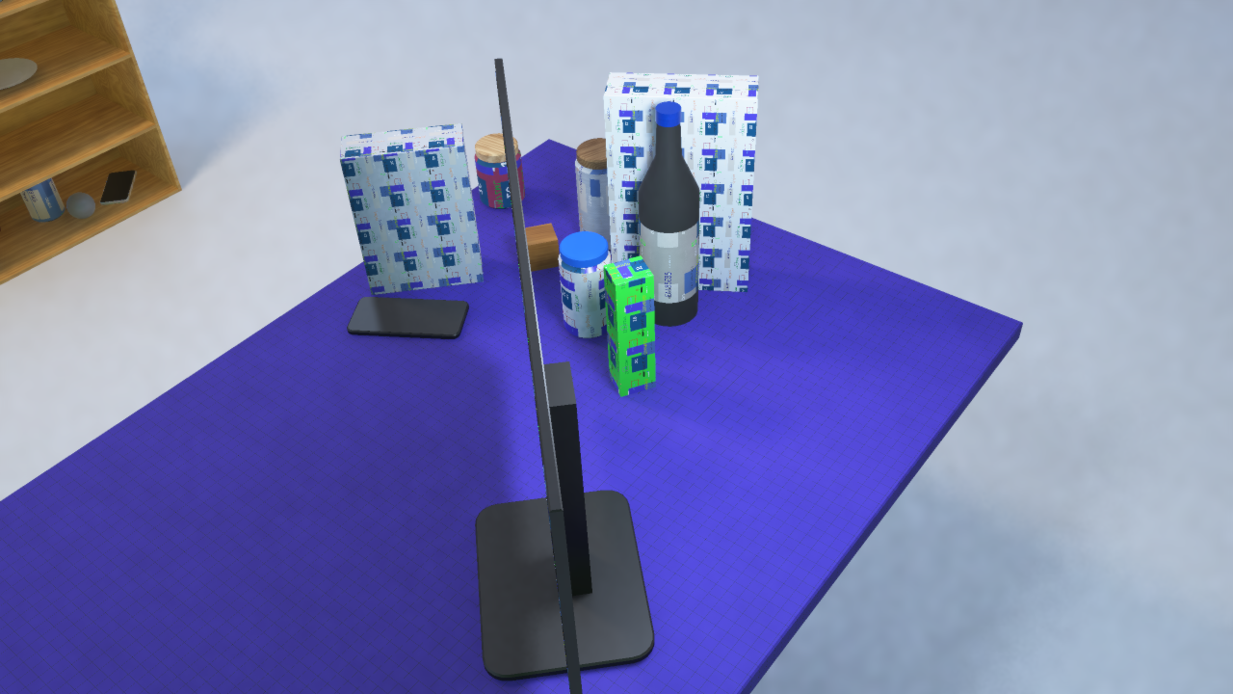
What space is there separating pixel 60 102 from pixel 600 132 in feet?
4.630

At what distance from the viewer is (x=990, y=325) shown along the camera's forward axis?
1426 mm

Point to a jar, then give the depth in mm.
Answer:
(495, 172), 1617 mm

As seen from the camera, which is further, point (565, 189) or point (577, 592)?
point (565, 189)

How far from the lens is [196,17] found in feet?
12.210

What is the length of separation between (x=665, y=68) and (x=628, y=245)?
199.0 centimetres

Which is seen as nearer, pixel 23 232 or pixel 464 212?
pixel 464 212

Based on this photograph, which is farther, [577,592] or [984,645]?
[984,645]

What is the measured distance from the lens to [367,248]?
4.820ft

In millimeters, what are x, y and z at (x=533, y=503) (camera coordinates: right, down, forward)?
(-92, 173, 1215)

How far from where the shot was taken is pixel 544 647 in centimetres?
107.6

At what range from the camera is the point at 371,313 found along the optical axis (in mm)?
1478

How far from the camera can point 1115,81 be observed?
316.4 cm

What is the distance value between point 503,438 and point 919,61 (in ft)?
8.034

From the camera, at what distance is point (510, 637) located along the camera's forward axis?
42.75 inches

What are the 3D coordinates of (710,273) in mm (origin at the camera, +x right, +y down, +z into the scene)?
(126, -99, 1481)

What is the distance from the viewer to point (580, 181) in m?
1.509

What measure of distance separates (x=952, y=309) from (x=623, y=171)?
471 mm

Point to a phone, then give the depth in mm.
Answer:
(408,318), 1467 mm
